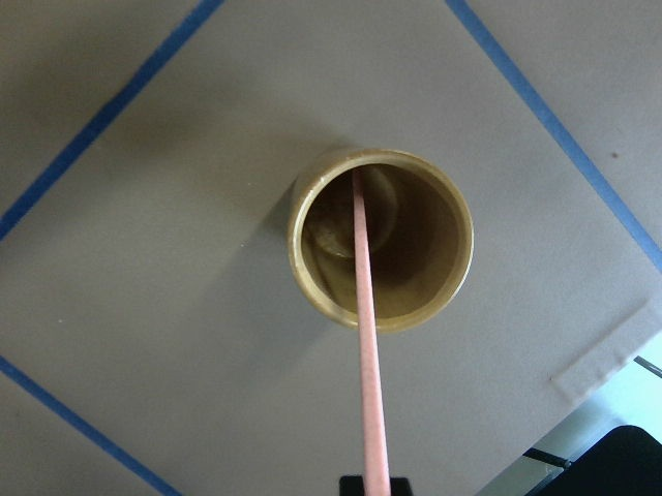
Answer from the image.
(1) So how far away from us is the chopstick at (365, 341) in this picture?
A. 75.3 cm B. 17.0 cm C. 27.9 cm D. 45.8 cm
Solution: B.
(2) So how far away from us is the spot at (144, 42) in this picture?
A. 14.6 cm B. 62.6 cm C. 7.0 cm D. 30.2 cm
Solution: D.
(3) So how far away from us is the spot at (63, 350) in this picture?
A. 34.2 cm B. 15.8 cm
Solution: A.
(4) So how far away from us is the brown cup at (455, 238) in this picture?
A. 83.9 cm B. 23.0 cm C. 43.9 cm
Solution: B.
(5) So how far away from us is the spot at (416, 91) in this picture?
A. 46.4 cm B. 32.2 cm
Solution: B.
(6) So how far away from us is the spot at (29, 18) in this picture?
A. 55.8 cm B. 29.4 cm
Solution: B.
